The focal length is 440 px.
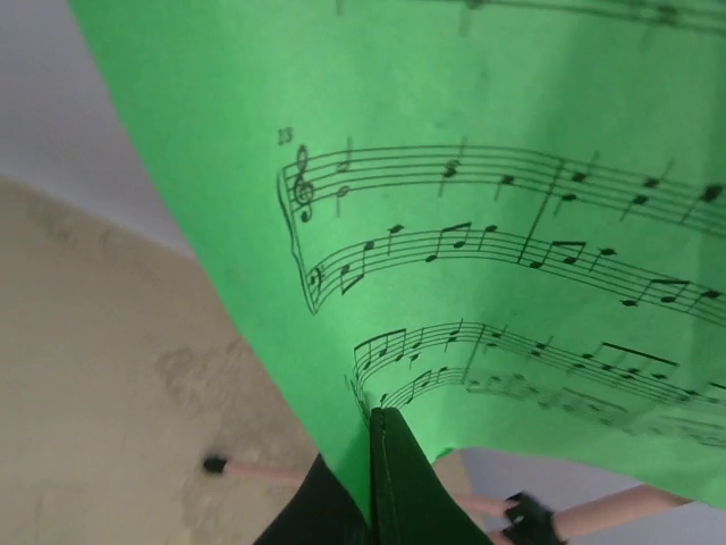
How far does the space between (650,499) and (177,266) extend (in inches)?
22.03

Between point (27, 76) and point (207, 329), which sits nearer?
point (27, 76)

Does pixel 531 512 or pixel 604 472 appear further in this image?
pixel 604 472

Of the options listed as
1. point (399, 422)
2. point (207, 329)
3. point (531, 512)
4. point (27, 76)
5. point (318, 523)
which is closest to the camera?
point (318, 523)

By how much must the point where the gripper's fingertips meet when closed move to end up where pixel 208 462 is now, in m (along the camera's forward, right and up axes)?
(0.372, -0.168, -0.167)

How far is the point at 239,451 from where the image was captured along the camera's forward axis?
50.8 cm

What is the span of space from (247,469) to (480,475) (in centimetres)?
60.6

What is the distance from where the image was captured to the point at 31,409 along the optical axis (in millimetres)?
371

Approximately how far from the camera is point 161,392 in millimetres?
473

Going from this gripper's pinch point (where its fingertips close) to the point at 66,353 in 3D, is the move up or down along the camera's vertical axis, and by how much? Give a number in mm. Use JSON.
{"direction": "down", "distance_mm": 42}

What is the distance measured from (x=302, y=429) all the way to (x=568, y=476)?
549 millimetres

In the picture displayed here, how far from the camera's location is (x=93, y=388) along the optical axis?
1.375ft

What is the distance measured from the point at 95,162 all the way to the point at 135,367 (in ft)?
0.737

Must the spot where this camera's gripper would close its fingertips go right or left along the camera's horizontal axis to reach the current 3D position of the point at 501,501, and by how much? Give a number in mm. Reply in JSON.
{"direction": "right", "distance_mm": 109}

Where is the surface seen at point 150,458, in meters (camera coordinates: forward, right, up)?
(0.425, -0.207, -0.178)

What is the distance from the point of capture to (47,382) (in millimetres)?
391

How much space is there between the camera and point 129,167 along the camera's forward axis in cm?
49.0

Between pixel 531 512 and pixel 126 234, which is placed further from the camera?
pixel 126 234

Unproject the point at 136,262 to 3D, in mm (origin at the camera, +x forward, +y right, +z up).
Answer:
(541, -280, 14)

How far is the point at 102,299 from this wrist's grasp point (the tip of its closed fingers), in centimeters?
47.9

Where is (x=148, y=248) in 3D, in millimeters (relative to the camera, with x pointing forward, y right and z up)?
(568, -279, 33)

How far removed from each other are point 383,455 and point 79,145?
517 millimetres

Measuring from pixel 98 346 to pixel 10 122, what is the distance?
0.234 metres

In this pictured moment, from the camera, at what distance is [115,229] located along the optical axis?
542mm

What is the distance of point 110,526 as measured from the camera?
0.369m

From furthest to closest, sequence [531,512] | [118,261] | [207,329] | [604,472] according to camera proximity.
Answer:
1. [604,472]
2. [207,329]
3. [118,261]
4. [531,512]

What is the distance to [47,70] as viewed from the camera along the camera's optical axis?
1.305 feet
